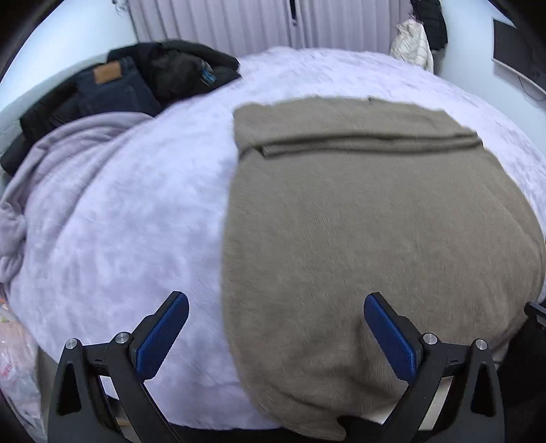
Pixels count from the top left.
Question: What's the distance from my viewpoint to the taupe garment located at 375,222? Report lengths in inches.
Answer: It's 6.4 in away.

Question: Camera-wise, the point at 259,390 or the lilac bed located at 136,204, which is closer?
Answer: The point at 259,390 is the nearer one.

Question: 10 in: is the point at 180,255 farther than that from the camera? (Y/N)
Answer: N

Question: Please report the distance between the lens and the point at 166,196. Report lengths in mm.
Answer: Approximately 219 mm.

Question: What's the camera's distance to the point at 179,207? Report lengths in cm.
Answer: Roughly 20.3 cm from the viewpoint.

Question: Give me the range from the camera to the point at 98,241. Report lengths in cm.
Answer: Its depth is about 19.5 cm.

